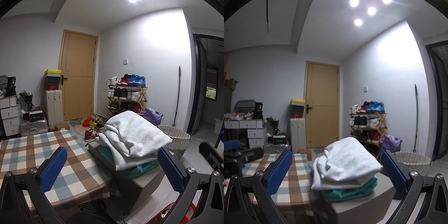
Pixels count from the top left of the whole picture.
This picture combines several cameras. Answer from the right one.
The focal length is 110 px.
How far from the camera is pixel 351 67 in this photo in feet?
7.770

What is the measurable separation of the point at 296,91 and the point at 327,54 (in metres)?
1.208

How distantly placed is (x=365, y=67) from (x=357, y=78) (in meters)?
0.317

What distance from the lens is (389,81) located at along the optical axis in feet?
4.472

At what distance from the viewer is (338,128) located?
2646 mm

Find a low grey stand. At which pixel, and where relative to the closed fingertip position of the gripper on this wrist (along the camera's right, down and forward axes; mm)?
(382, 196), offset (197, 313, 187)

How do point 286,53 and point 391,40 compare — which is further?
point 286,53

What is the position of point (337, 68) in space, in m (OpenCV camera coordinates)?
(0.046, -1.182, 2.741)

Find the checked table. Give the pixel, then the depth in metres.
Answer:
[298,186], 0.389 metres

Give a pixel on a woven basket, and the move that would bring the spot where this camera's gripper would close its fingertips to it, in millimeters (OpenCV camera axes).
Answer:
[411, 159], offset (846, 468, 745)

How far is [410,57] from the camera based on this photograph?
980mm

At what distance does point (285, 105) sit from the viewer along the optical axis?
215.2 centimetres

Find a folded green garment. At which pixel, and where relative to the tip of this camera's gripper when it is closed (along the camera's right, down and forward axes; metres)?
(351, 191), offset (0.052, 0.236, 0.171)

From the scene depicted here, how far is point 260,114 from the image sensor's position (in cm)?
159.5

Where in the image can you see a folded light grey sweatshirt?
[349,163]

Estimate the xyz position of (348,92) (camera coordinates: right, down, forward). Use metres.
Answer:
(0.301, -0.445, 2.440)

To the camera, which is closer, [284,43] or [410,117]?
[410,117]

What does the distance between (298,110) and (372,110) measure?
1.321 meters

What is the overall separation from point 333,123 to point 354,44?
1929mm

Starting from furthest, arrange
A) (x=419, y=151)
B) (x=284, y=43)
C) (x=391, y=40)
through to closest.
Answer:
1. (x=284, y=43)
2. (x=391, y=40)
3. (x=419, y=151)

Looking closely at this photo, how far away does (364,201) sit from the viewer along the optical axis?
282mm

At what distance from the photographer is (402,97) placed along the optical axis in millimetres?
1161
